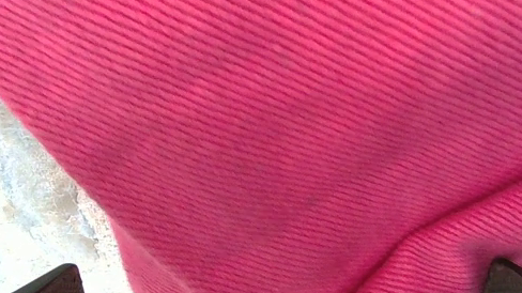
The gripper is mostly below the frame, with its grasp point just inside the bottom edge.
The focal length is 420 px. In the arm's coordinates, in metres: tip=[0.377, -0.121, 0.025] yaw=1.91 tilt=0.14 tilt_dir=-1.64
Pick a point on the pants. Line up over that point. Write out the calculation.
Pants: at (289, 74)
Where the gripper would land: (283, 286)
Error right in the picture ~ 0.001 m
Error up in the picture ~ 0.049 m
Picture right, in the arm's axes = (cos(yaw), sin(yaw)) = (cos(1.91), sin(1.91)) = (-0.333, 0.943)
Picture up, in the arm's axes = (-sin(yaw), cos(yaw)) = (-0.943, -0.333)
Move = error right * picture right + error up * picture up = 0.001 * (-0.333, 0.943) + 0.049 * (-0.943, -0.333) = (-0.047, -0.015) m
New position = tip + move = (0.377, -0.121) + (-0.047, -0.015) = (0.330, -0.136) m
Length of the move = sqrt((-0.047)**2 + (-0.015)**2) = 0.049 m
Lined up already (within 0.02 m)? 0.049 >= 0.02, so no
